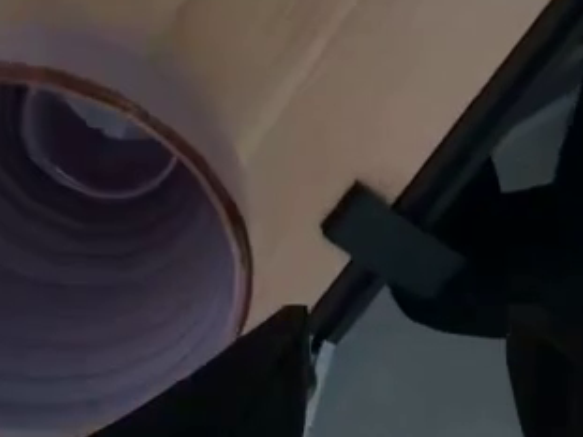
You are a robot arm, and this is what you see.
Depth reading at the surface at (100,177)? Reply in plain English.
The depth of the surface at (100,177) is 215 mm.
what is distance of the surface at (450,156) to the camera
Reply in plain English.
The surface at (450,156) appears at a camera distance of 233 mm.
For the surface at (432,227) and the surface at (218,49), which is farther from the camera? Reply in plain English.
Of the surface at (432,227) and the surface at (218,49), the one farther from the camera is the surface at (432,227).
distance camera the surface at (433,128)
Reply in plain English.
The estimated depth of the surface at (433,128) from the camera is 226 mm.
